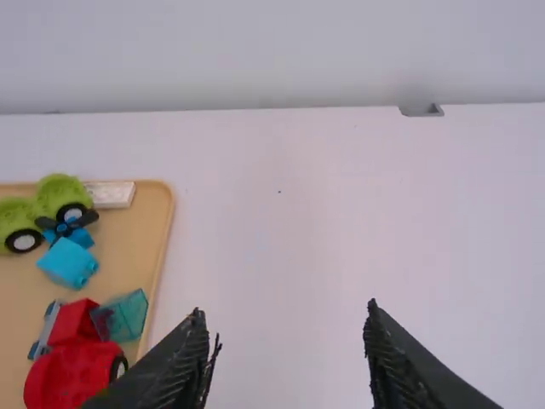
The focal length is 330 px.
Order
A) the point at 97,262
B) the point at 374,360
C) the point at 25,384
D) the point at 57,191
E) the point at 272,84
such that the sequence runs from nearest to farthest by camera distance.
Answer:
the point at 374,360 < the point at 25,384 < the point at 97,262 < the point at 57,191 < the point at 272,84

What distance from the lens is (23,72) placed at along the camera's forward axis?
0.471 meters

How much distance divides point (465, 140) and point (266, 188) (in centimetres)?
29.4

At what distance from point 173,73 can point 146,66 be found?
3.8 cm

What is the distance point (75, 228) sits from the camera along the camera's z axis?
322 millimetres

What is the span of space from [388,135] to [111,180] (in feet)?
1.222

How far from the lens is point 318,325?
0.941 feet

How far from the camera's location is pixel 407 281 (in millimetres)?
315

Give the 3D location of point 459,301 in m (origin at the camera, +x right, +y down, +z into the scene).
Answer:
(0.165, 0.086, 0.303)

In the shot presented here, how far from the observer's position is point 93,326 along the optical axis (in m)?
0.263

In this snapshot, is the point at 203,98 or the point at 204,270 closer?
the point at 204,270

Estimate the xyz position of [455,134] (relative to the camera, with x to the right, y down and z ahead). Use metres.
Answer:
(0.251, -0.105, 0.473)

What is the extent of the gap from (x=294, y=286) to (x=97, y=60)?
420 mm

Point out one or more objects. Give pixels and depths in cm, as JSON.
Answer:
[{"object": "red wheeled block", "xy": [72, 375], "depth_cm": 22.9}]

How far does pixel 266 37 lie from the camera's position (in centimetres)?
45.7

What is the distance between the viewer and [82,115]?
0.494 meters

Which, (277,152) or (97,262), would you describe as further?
(277,152)

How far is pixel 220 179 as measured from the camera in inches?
15.98
